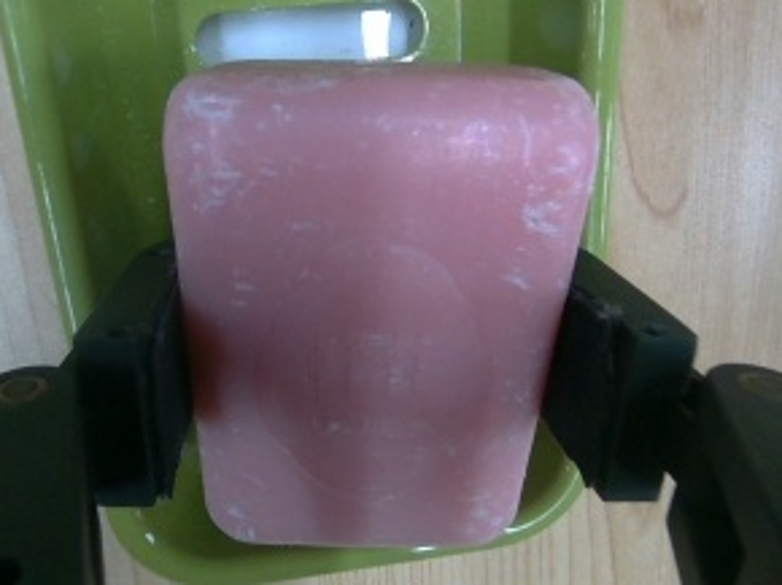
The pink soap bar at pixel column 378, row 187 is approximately 43 mm in width.
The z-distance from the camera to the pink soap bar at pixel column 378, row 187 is 59 mm.
